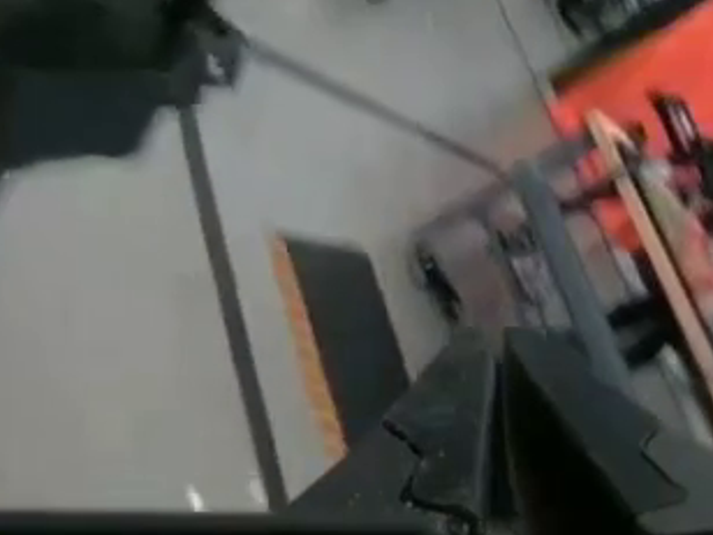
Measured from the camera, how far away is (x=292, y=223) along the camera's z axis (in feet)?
7.58

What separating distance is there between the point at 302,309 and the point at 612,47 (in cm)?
308.0

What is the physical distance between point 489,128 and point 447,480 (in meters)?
4.21

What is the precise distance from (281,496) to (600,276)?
4.617ft

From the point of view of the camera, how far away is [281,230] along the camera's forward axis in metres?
2.25

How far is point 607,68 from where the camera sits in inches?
170.90

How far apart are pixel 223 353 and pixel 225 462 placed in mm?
269

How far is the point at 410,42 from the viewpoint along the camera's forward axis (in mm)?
3730

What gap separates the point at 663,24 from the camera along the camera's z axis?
160.61 inches

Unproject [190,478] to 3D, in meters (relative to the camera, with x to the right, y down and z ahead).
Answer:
(-0.344, 0.442, 1.628)

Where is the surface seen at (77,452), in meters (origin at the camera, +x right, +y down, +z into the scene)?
(-0.516, 0.344, 1.455)

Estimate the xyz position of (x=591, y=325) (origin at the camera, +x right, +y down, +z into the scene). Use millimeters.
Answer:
(765, 187, 2376)

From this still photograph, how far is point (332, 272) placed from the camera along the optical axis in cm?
236.2

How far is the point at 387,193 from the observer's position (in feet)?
9.41

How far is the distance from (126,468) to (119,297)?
14.69 inches

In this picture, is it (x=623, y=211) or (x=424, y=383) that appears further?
(x=623, y=211)

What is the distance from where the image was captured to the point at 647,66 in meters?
4.14

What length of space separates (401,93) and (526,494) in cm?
340.0

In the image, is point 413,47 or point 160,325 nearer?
point 160,325

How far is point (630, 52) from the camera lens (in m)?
4.22

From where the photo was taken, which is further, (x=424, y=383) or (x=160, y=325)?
(x=160, y=325)

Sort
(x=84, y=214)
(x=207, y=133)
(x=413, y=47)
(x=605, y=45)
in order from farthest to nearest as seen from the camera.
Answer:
1. (x=605, y=45)
2. (x=413, y=47)
3. (x=207, y=133)
4. (x=84, y=214)

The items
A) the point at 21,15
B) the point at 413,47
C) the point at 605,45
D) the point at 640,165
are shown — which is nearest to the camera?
the point at 21,15
